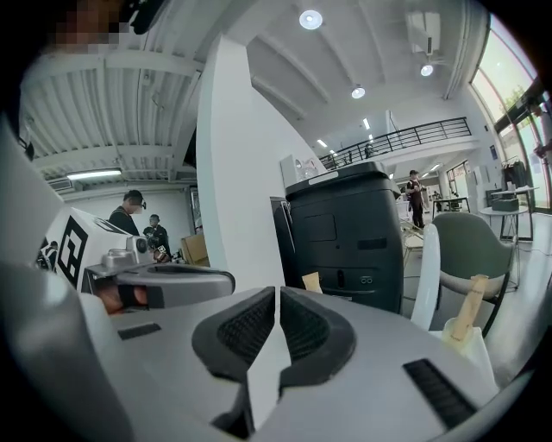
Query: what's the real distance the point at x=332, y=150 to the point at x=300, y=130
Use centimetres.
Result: Around 180.4 centimetres
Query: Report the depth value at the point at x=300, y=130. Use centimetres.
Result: Around 489.4 centimetres
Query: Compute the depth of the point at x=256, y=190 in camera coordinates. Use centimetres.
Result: Around 50.2 centimetres
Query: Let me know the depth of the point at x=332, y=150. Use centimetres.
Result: Around 549.7 centimetres
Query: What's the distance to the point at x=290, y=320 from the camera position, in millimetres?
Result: Around 84 millimetres
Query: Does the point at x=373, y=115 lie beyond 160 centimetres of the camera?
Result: Yes
